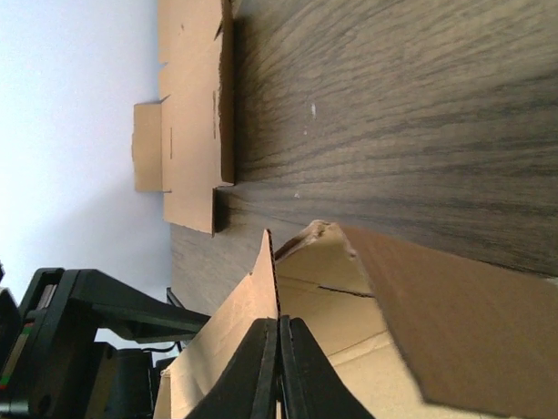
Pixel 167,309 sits nineteen centimetres from the camera.
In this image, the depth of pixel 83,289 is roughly eighteen centimetres.
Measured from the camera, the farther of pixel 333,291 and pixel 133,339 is pixel 133,339.
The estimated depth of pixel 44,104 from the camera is sixty-five centimetres.
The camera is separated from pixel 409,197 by eighteen centimetres.
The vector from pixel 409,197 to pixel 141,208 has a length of sixty-six centimetres.
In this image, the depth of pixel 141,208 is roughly seventy-four centimetres.
